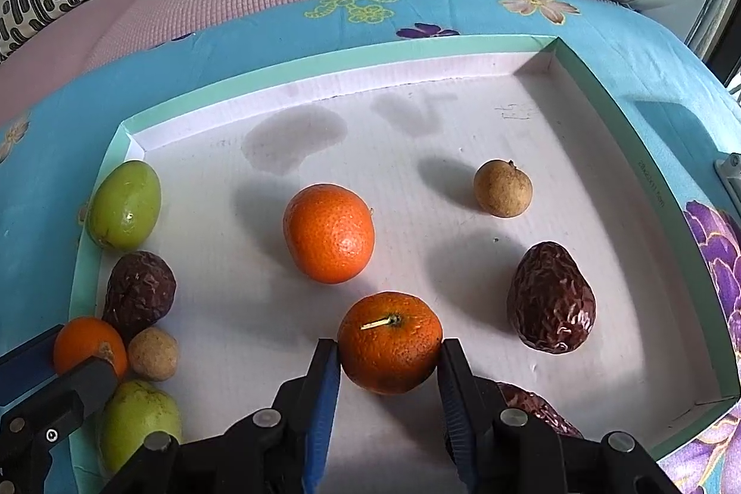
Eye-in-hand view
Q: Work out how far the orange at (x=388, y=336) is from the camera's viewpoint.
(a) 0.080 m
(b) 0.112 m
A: b
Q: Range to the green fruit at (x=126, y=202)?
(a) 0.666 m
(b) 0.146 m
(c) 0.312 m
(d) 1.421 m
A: b
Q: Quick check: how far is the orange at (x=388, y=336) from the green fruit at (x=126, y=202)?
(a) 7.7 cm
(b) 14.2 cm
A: b
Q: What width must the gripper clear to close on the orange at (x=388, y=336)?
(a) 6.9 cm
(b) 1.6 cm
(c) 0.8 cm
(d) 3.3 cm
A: d
